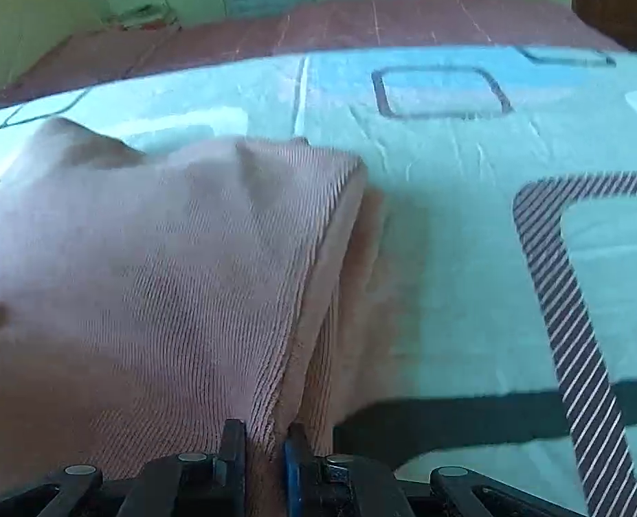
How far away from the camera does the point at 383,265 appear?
0.256 meters

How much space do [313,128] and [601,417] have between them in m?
0.277

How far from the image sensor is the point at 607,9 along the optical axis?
2375 mm

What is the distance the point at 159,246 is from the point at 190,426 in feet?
0.268

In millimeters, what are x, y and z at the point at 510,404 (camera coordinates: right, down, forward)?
(77, 56, 188)

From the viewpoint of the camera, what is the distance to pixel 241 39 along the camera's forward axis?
156.9cm

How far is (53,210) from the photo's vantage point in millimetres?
235

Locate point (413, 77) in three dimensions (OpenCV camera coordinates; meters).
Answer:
(0.085, -0.160, 0.431)

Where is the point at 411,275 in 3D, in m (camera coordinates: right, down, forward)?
(0.045, 0.008, 0.248)

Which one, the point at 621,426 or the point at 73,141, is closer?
the point at 621,426

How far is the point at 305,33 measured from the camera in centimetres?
136.8

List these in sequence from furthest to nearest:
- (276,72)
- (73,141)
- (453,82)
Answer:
(276,72) → (453,82) → (73,141)

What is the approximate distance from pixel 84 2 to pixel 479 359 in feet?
7.770

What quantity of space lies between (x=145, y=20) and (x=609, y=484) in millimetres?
2420

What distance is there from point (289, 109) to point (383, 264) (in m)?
0.199

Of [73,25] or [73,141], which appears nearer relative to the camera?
[73,141]

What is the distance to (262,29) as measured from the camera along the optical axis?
1.617 m

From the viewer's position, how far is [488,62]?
45.5cm

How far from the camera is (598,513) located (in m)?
0.147

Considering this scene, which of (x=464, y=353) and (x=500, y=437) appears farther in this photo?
(x=464, y=353)

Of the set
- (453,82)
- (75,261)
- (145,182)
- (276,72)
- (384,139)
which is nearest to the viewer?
(75,261)

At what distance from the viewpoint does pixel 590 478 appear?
6.21 inches

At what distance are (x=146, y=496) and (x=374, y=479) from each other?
0.132ft
